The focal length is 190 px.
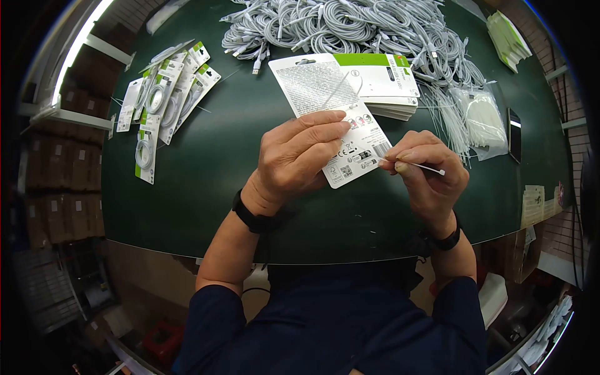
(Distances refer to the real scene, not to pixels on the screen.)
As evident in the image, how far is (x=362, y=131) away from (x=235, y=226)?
0.725 feet

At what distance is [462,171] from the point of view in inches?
5.55

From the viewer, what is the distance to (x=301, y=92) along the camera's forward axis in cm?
20.6

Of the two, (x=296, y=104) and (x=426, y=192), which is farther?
(x=296, y=104)

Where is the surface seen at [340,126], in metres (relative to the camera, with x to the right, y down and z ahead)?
(0.046, -0.078, 0.202)

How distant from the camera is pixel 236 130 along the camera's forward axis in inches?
14.57

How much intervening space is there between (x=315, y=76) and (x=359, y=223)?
0.845 ft

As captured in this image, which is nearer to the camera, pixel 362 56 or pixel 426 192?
pixel 426 192

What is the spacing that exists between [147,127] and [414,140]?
55.3cm

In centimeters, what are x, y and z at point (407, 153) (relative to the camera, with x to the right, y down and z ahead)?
(9.9, -4.0, 15.6)

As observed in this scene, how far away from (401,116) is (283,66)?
0.786 feet

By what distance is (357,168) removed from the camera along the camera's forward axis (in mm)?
211

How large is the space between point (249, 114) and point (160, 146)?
248 millimetres

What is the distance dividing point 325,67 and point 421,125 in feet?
0.80

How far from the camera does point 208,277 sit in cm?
29.5

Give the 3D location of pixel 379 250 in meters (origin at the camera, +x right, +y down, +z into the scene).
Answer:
(0.151, 0.102, 0.336)

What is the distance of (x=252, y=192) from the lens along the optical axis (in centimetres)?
25.6

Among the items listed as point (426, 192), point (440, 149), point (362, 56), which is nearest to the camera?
point (440, 149)

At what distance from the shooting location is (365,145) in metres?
0.22

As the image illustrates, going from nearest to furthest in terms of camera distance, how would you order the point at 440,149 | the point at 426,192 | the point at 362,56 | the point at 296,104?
the point at 440,149 → the point at 426,192 → the point at 296,104 → the point at 362,56

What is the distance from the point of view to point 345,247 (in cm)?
34.6

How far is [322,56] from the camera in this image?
0.22m
